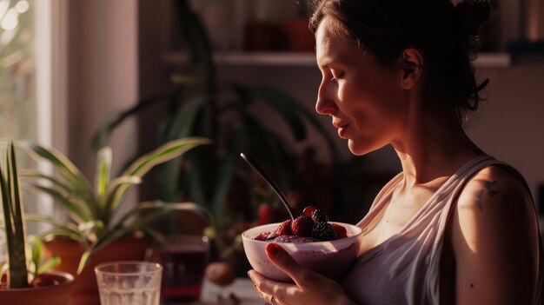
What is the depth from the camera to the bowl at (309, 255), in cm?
108.0
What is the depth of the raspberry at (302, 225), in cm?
108.6
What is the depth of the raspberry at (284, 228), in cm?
110.6
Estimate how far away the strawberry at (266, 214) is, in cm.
201.0
